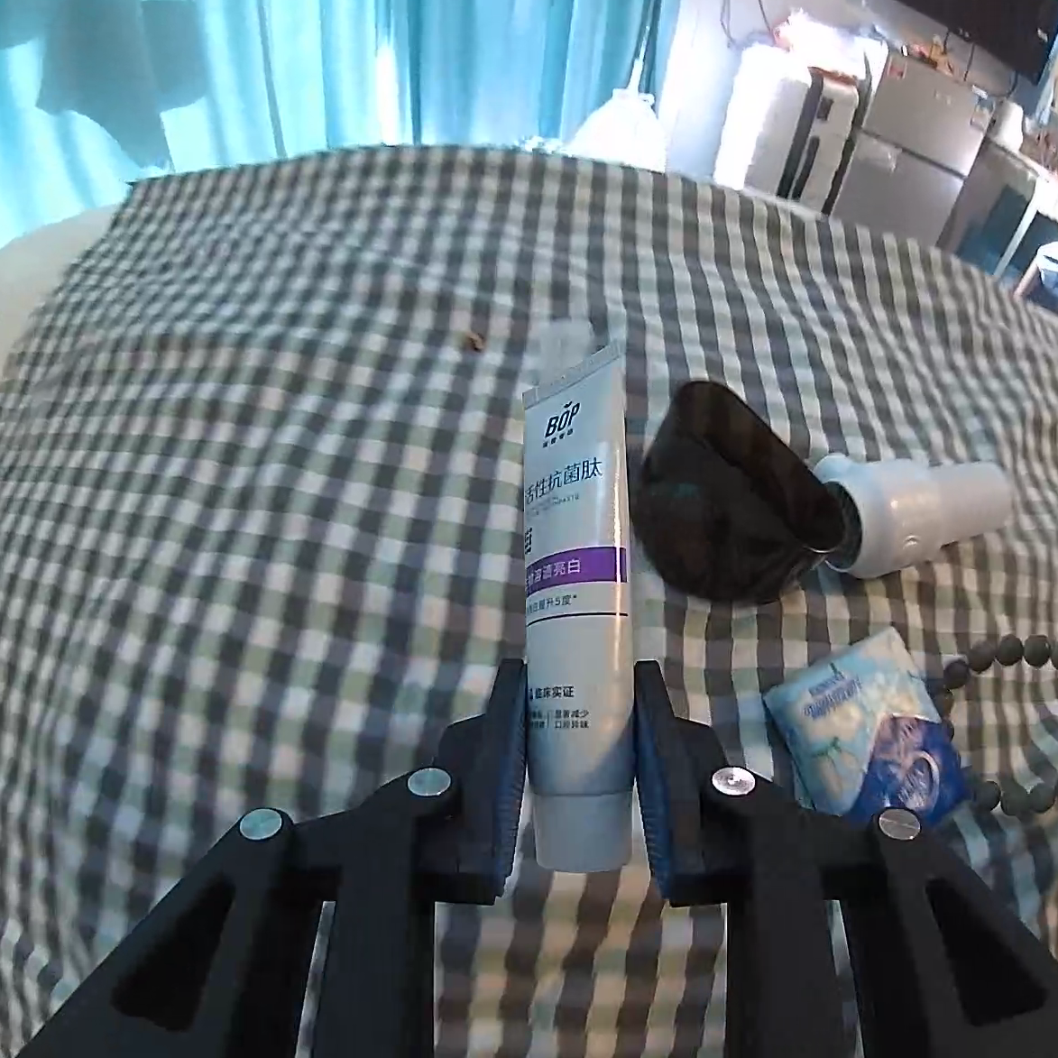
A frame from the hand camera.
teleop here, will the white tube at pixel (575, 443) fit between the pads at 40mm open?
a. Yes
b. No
a.
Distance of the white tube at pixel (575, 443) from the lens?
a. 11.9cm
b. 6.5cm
a.
